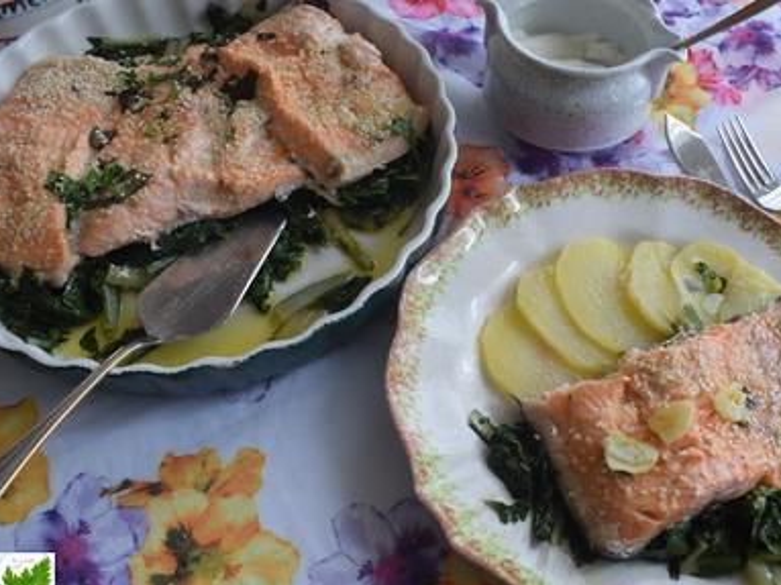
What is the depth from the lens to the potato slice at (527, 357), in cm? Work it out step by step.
Edge pixels: (488, 316), (556, 387)
Real size across the line of sight ≈ 5.2 cm
Size in the image = √((556 - 488)² + (387 - 316)²) = 98 px
Focal length ≈ 1070 px
Distance from the camera = focal length × real size / size in the image = 1070 × 5.2 / 98 = 56.8 cm
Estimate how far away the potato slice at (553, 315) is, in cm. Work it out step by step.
Edge pixels: (524, 272), (592, 375)
Real size across the line of sight ≈ 6.5 cm
Size in the image = √((592 - 524)² + (375 - 272)²) = 123 px
Distance from the camera = focal length × real size / size in the image = 1070 × 6.5 / 123 = 56.5 cm
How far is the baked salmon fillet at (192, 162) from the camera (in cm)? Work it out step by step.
Edge pixels: (77, 247), (305, 176)
Real size across the line of sight ≈ 13.4 cm
Size in the image = √((305 - 77)² + (247 - 176)²) = 239 px
Distance from the camera = focal length × real size / size in the image = 1070 × 13.4 / 239 = 60.0 cm
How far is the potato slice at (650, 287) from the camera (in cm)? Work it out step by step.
Edge pixels: (650, 240), (659, 333)
Real size across the line of sight ≈ 5.1 cm
Size in the image = √((659 - 650)² + (333 - 240)²) = 93 px
Distance from the camera = focal length × real size / size in the image = 1070 × 5.1 / 93 = 58.7 cm
